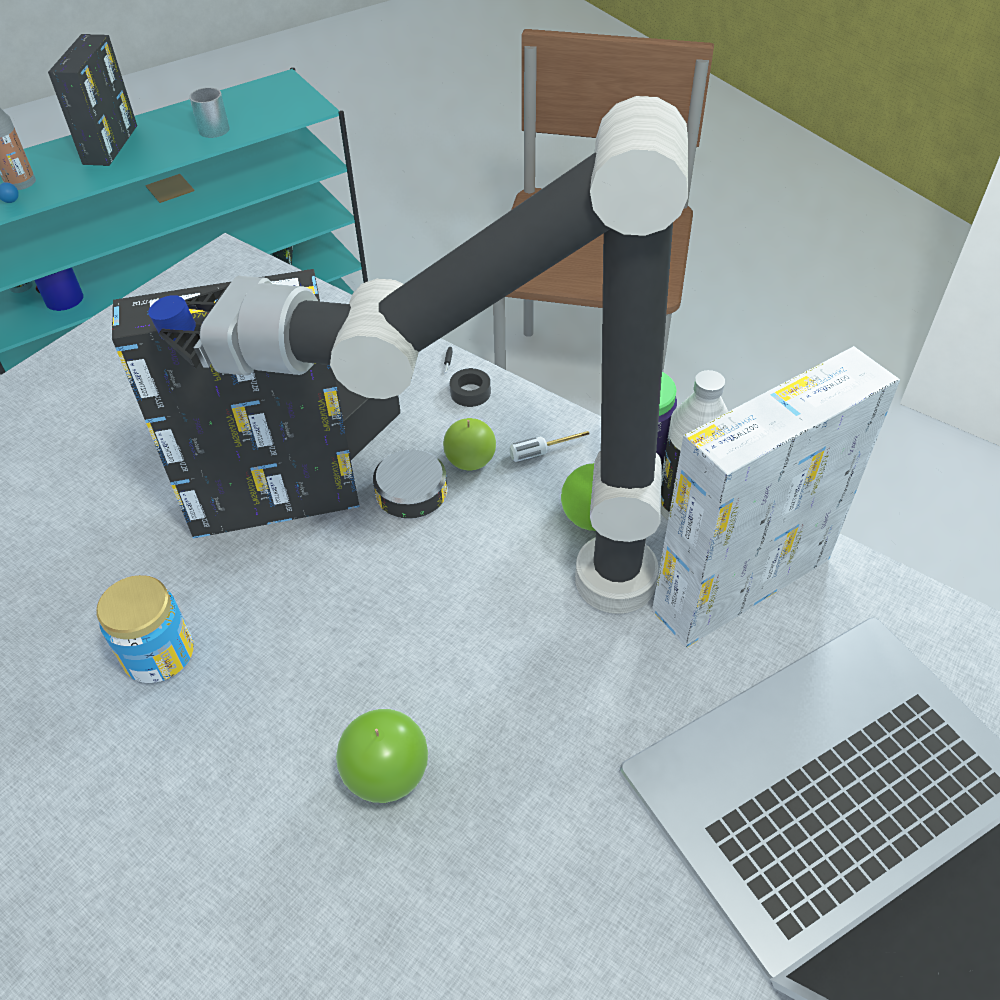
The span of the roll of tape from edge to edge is 5.1 centimetres.
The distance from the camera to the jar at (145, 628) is 93.0 centimetres.
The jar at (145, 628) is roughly 7.1 centimetres across.
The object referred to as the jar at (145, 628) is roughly 11.1 centimetres long.
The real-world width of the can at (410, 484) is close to 8.4 centimetres.
